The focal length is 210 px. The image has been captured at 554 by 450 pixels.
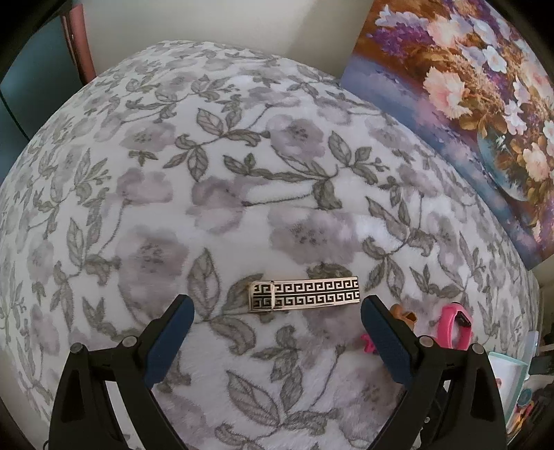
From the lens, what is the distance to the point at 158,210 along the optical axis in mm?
159

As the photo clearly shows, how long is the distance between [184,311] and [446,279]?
244mm

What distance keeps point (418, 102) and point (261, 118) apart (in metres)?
0.24

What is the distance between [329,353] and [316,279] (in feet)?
0.19

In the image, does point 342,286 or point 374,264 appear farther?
point 374,264

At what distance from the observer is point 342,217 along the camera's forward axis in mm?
178

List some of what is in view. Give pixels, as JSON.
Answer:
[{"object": "flower painting", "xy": [467, 104]}]

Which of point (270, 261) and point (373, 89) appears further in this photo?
point (373, 89)

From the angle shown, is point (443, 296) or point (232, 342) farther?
point (443, 296)

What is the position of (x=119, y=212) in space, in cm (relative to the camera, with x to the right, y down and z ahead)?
(-14.2, -2.3, 15.3)

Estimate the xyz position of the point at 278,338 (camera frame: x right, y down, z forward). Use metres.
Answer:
(0.002, 0.072, 0.140)

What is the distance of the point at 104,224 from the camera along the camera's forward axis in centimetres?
14.8

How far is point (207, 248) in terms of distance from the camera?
15.5cm

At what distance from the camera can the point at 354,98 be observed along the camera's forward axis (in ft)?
0.85

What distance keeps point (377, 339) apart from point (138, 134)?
0.29 meters

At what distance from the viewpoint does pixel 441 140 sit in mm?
231

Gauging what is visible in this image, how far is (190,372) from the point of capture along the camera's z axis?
122 mm

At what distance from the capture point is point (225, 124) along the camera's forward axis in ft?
0.67
